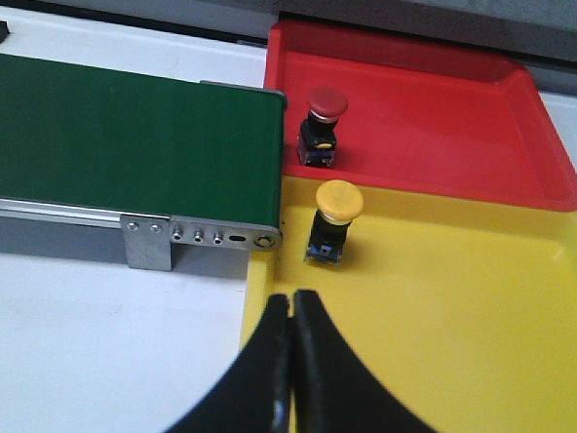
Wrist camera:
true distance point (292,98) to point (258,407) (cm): 50
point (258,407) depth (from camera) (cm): 7
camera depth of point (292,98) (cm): 54
